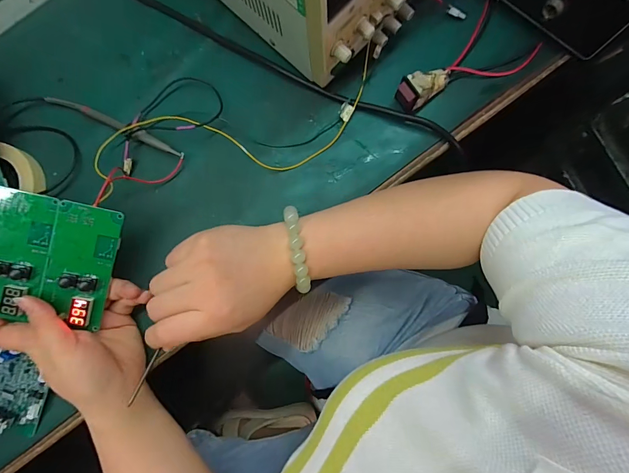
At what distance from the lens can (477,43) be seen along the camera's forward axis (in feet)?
1.19

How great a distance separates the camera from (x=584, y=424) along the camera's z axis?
0.448ft

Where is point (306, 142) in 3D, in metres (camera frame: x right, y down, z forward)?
(-0.008, -0.096, 0.357)

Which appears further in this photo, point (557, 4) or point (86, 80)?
point (86, 80)

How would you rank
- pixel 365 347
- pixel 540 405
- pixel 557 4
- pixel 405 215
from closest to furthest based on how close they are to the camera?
pixel 540 405, pixel 405 215, pixel 557 4, pixel 365 347

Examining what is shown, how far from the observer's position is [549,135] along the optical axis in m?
0.78

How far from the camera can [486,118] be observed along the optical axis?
352mm

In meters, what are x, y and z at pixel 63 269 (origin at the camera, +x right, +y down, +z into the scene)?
(-0.212, 0.027, 0.293)

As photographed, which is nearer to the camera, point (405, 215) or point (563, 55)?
point (405, 215)

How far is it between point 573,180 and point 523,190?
24.15 inches

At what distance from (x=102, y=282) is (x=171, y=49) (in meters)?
0.26

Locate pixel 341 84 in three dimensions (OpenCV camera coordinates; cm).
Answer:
(2.8, -15.7, 35.8)

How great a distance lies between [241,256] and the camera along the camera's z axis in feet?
0.87

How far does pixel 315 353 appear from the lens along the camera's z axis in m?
0.50

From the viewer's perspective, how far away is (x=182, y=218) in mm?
352

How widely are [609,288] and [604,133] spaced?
62.9 centimetres

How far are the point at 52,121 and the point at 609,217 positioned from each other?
49.8cm

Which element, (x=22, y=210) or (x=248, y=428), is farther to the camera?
(x=248, y=428)

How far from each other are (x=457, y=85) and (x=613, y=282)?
252mm

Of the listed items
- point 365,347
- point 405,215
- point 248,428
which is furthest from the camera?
point 248,428

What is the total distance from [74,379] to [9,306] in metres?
0.08

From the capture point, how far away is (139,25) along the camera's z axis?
37.9cm

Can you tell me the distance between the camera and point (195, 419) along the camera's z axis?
0.71 meters
